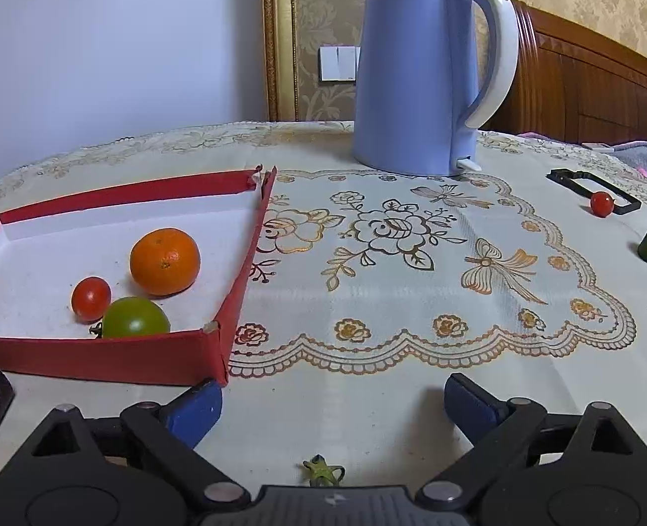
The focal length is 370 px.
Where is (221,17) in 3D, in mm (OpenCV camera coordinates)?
(-265, -641, 789)

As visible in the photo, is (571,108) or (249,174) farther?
(571,108)

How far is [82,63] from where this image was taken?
76.3cm

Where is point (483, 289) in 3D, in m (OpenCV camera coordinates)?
(0.099, 0.015, 0.217)

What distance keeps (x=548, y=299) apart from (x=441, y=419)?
122mm

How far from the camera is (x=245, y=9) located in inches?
31.00

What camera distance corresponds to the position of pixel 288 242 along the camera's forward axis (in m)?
0.27

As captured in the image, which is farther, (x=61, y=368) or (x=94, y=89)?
(x=94, y=89)

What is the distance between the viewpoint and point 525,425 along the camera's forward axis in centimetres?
7.2

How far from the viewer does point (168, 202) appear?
30.5 centimetres

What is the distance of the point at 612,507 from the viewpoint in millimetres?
37

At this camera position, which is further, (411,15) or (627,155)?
(627,155)

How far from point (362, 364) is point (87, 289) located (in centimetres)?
16.5

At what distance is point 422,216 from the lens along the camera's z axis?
0.30 m

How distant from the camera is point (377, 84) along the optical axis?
0.37m

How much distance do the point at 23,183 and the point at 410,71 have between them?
2.196ft

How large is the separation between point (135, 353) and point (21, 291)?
0.18m

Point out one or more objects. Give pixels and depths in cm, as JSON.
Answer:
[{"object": "small red tomato", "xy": [90, 299], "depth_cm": 19.1}, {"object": "green tomato stem", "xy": [323, 473], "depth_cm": 12.2}, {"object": "cherry tomato", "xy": [602, 204], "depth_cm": 31.1}, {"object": "red tray", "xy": [89, 355], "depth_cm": 14.5}, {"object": "blue kettle", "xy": [418, 71], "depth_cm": 33.7}]
